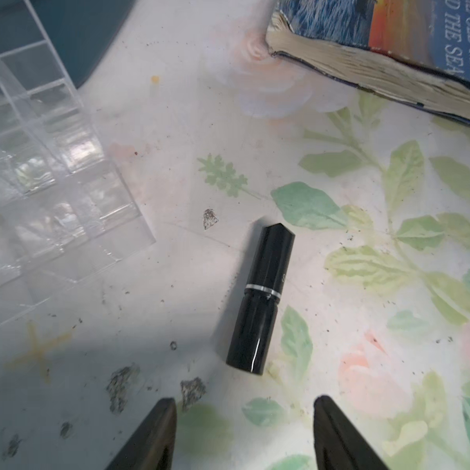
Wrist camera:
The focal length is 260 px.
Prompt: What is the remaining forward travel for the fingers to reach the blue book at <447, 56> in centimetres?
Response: It's 16.0 centimetres.

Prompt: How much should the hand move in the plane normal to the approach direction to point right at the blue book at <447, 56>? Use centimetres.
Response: Go 14.2 centimetres right and 11.9 centimetres up.

